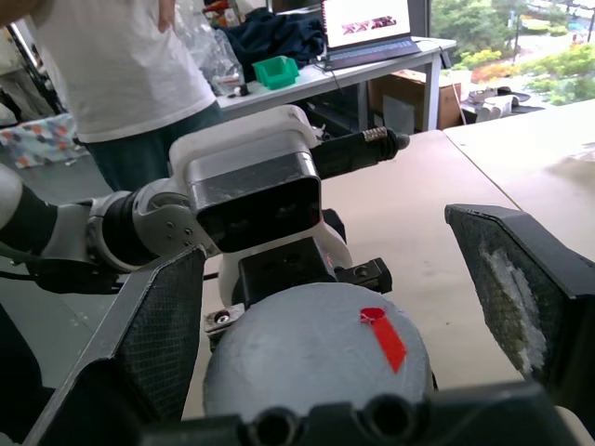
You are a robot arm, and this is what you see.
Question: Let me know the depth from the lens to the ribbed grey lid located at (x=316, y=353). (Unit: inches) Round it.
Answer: around 3 inches

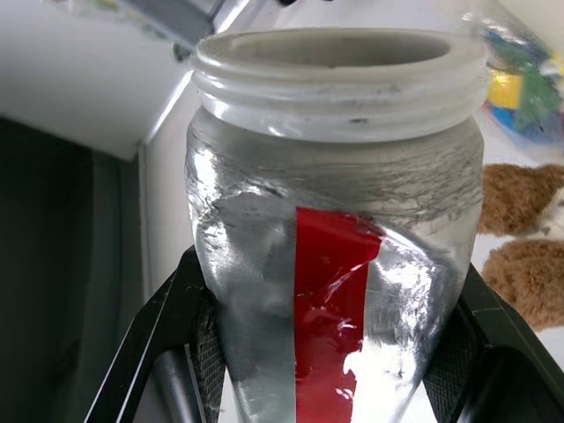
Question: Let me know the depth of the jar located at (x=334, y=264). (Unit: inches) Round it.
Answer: around 2 inches

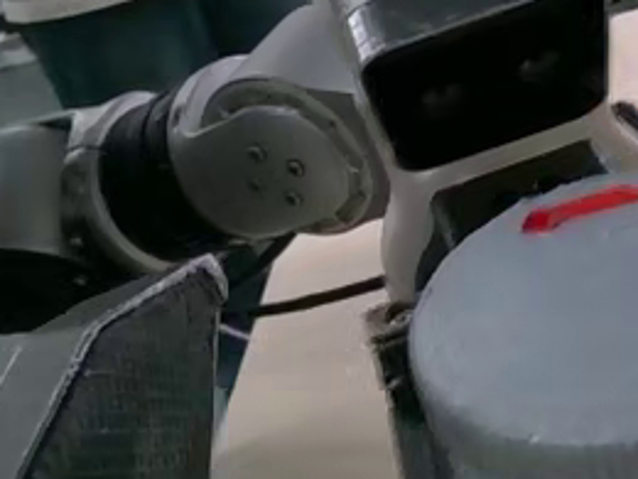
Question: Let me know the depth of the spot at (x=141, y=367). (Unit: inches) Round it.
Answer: around 3 inches

